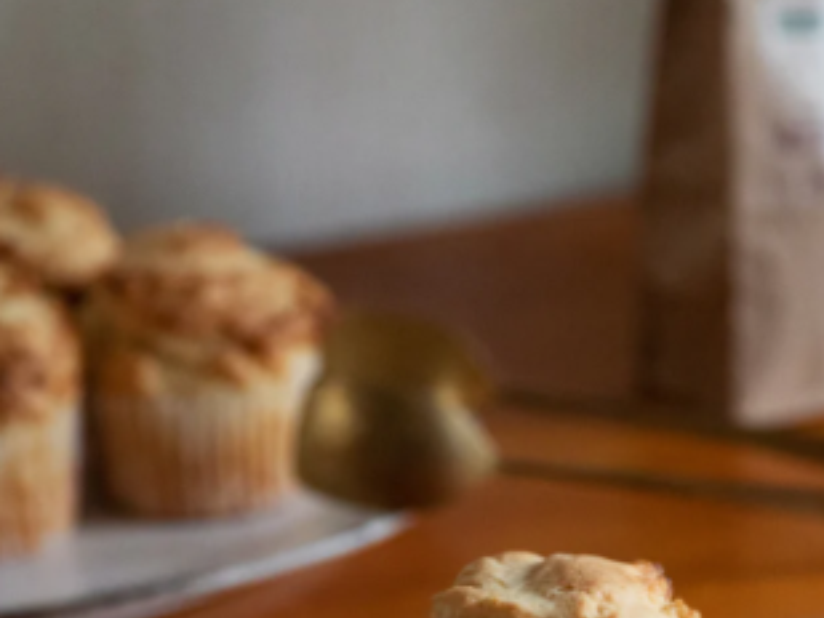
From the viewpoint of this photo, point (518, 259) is 117.7 centimeters away.
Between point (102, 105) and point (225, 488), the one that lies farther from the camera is point (102, 105).
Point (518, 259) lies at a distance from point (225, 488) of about 30.7 centimeters.
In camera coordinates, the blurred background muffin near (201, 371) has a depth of 89.5 centimeters.
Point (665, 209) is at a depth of 95.9 centimeters.
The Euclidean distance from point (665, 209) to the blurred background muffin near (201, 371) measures 14.8 centimeters.
